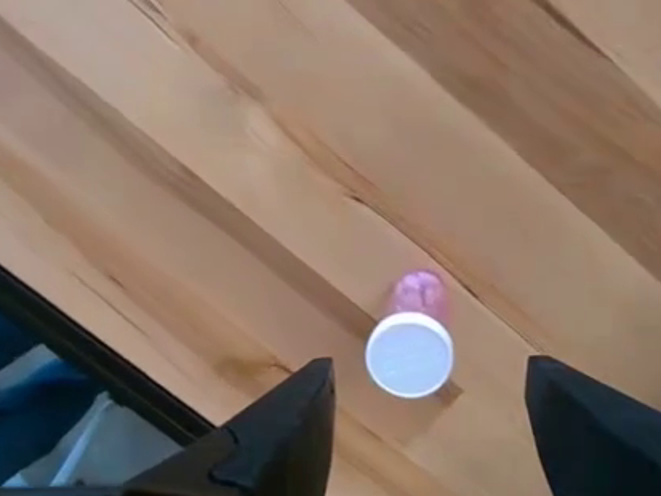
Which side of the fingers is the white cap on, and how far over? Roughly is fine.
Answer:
left by 5 mm
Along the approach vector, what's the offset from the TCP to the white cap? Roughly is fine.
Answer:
44 mm
